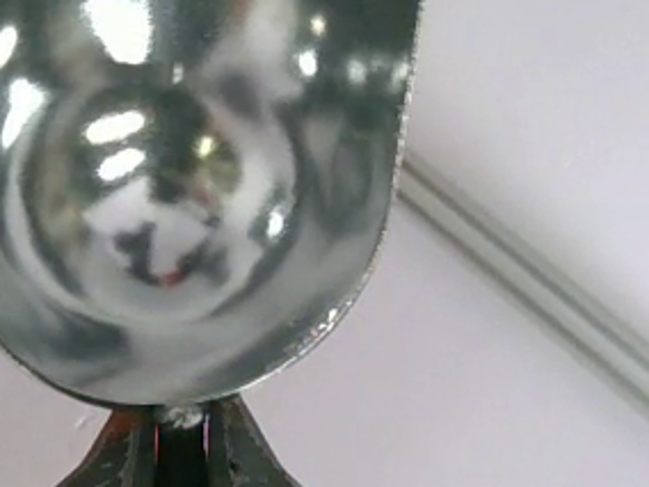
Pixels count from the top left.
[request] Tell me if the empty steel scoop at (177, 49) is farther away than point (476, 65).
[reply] Nope.
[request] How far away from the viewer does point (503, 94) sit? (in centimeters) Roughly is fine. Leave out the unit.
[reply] 65
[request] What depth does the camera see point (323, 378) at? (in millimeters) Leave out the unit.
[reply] 626
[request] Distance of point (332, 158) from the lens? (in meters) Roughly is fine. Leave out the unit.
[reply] 0.12
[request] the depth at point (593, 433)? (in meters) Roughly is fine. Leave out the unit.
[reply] 0.66
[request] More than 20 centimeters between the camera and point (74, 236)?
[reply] Nope.
